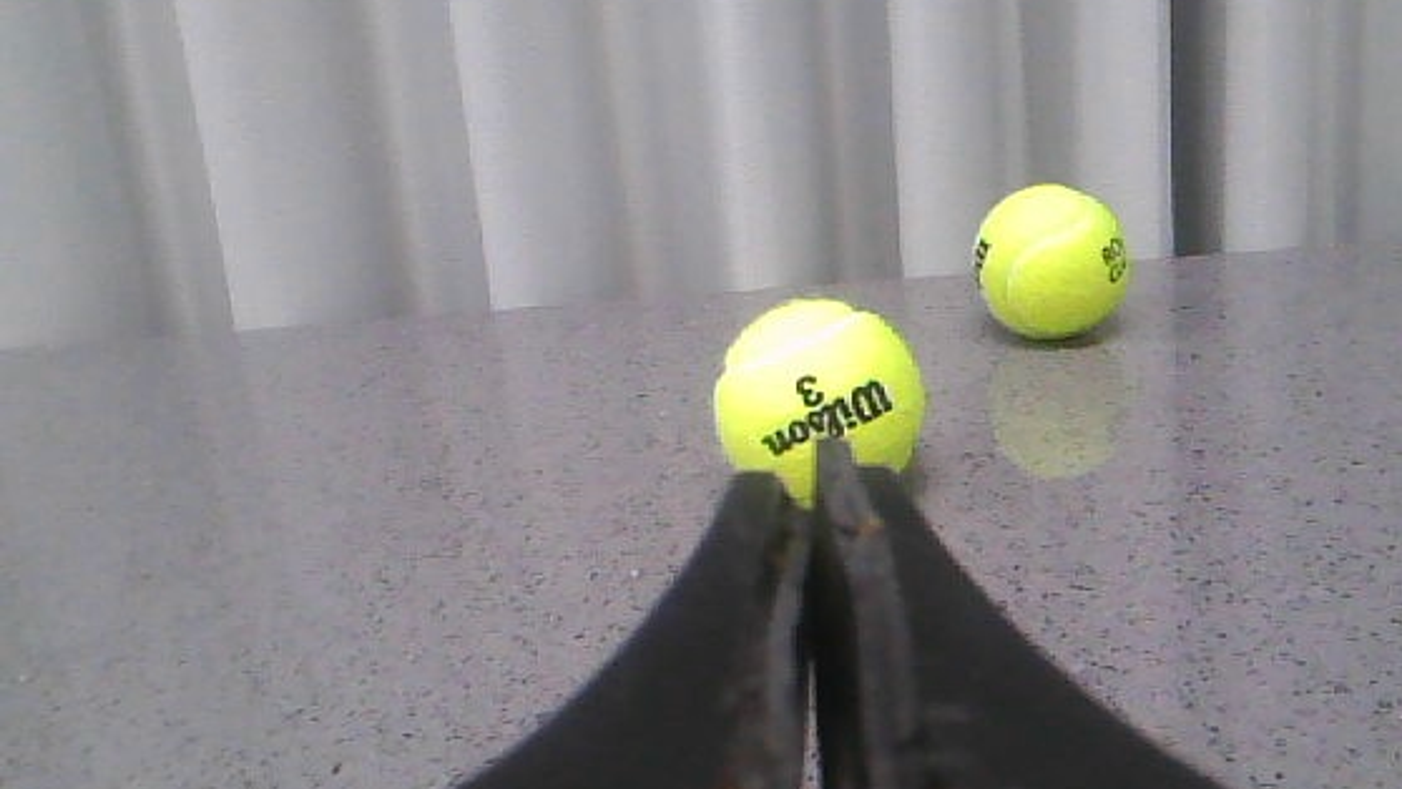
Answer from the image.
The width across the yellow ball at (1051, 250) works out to 6.5 cm.
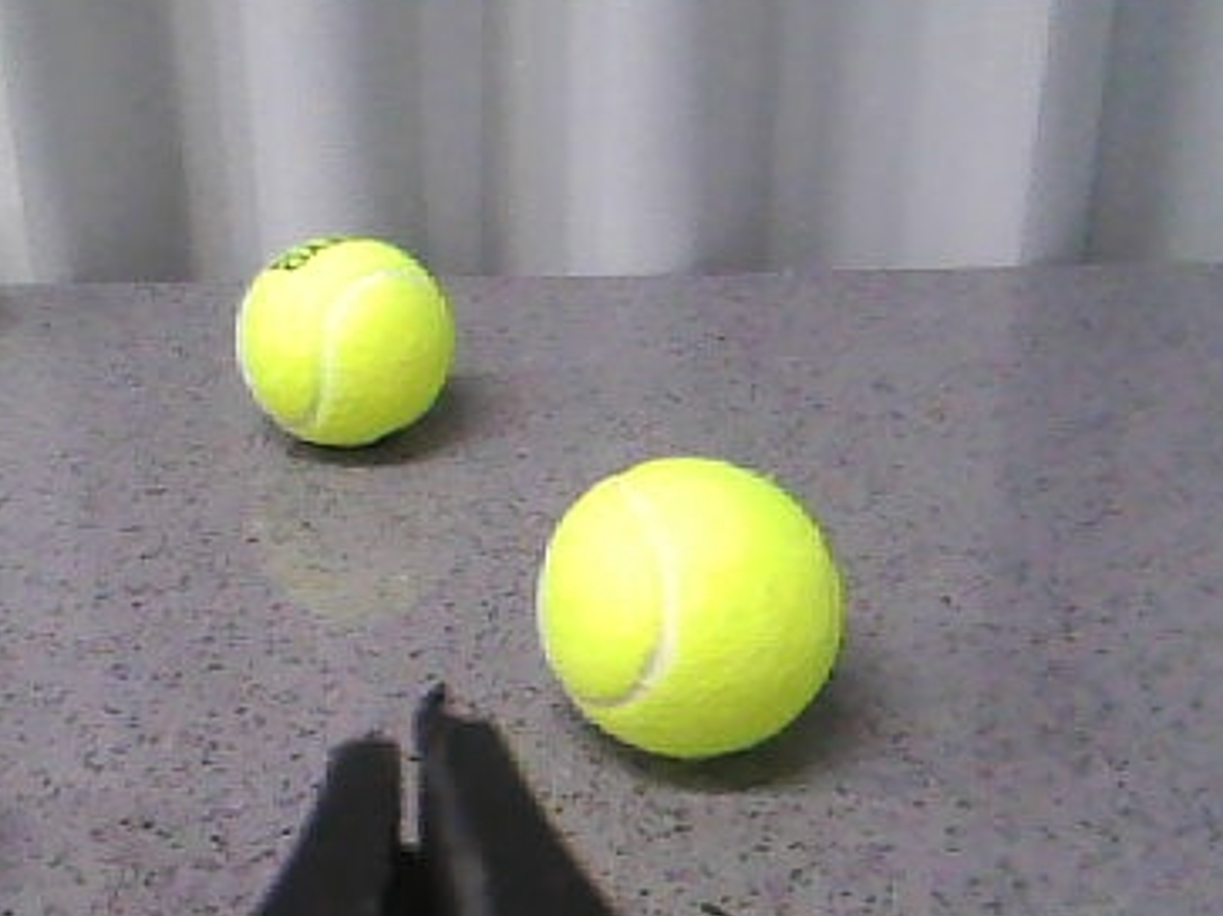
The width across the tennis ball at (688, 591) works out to 6.7 cm.
